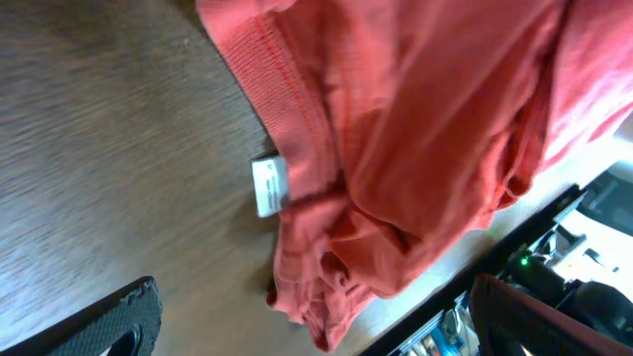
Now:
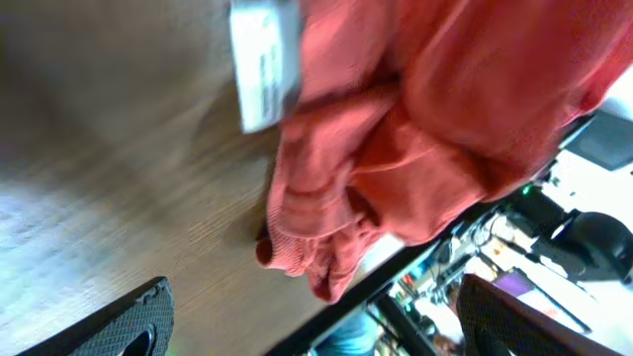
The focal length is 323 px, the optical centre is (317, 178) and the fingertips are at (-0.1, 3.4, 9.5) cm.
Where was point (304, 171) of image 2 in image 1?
[291, 240]
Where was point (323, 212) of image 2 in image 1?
[304, 265]
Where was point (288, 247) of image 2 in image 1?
[288, 293]
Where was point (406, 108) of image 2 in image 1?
[354, 203]
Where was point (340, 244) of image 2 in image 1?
[328, 296]
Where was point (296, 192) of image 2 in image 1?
[287, 252]
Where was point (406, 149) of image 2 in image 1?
[358, 227]
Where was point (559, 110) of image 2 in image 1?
[447, 203]
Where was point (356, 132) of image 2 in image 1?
[325, 216]
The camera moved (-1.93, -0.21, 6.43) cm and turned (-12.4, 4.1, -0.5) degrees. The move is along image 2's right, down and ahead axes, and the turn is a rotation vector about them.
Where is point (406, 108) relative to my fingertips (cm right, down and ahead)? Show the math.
In image 1: (354, 203)
Lens distortion: small
With the camera's turn undone = (354, 203) rotated by (12.4, -4.1, 0.5) degrees = (331, 133)
Disparity in x = 331 - 406 = -75 px
Pixels from centre = 331 - 317 = 14 px
Depth = (focal length · move right - pixels from centre · move ahead) / disparity = (323 · (-1.93) - 14 · 6.43) / (-75) = (-623.39 - 90.02) / (-75) = -713.41 / (-75) = 9.5 cm
Right of the camera = (x - centre x) · depth / focal length = (406 - 317) · 9.5 / 323 = 2.6 cm
Down from the camera = (y - centre y) · depth / focal length = (108 - 178) · 9.5 / 323 = -2.1 cm
From the fingertips = (right, down, depth) - fingertips = (2.6, -2.1, 9.5) - (-0.1, 3.4, 9.5) = (2.7, -5.5, 0.0) cm
Between the fingers? no
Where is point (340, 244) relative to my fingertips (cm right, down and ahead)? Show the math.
In image 1: (328, 296)
Lens distortion: small
With the camera's turn undone = (328, 296) rotated by (12.4, -4.1, 0.5) degrees = (304, 221)
Disparity in x = 304 - 340 = -36 px
Pixels from centre = 304 - 317 = -13 px
Depth = (focal length · move right - pixels from centre · move ahead) / disparity = (323 · (-1.93) - (-13) · 6.43) / (-36) = (-623.39 - (-83.59)) / (-36) = -539.8 / (-36) = 15.0 cm
Right of the camera = (x - centre x) · depth / focal length = (340 - 317) · 15.0 / 323 = 1.1 cm
Down from the camera = (y - centre y) · depth / focal length = (244 - 178) · 15.0 / 323 = 3.1 cm
From the fingertips = (right, down, depth) - fingertips = (1.1, 3.1, 15.0) - (-0.1, 3.4, 9.5) = (1.2, -0.3, 5.5) cm
Between the fingers? no
